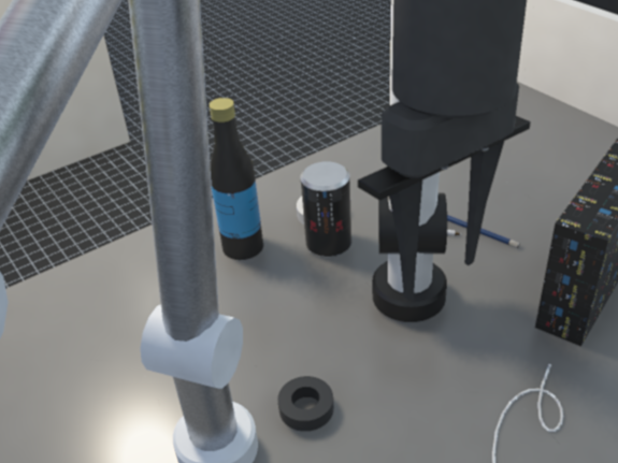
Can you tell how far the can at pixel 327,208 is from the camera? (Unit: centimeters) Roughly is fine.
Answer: 97 centimetres.
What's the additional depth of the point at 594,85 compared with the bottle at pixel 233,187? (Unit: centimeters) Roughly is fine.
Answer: 30 centimetres.
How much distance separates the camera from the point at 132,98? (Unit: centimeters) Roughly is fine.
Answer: 283 centimetres.
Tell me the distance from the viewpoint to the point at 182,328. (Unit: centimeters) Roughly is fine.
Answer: 64 centimetres.
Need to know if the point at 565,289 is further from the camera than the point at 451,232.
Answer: No.
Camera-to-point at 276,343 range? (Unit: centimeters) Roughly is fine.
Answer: 90 centimetres.
